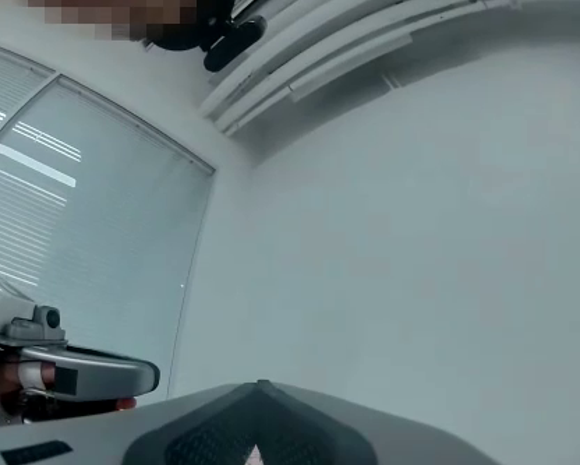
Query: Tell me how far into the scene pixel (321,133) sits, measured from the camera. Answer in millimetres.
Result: 1327 millimetres
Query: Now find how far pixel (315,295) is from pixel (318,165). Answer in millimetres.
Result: 730 millimetres
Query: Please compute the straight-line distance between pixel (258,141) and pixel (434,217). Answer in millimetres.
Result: 1482 millimetres
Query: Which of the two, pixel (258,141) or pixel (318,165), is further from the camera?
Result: pixel (258,141)
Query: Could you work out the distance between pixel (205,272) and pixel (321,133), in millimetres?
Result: 1093 millimetres
